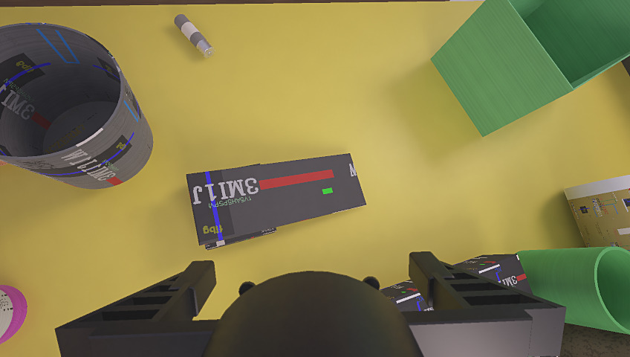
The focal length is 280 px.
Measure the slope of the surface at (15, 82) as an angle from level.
87 deg
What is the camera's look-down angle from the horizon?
68 deg
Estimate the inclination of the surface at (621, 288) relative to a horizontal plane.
90 deg
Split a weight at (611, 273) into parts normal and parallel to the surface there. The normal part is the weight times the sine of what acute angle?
0 deg
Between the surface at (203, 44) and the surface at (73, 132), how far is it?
14.7 centimetres
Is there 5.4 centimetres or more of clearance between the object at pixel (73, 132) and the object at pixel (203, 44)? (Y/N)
Y
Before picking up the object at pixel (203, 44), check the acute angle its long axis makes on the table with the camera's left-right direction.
47 deg
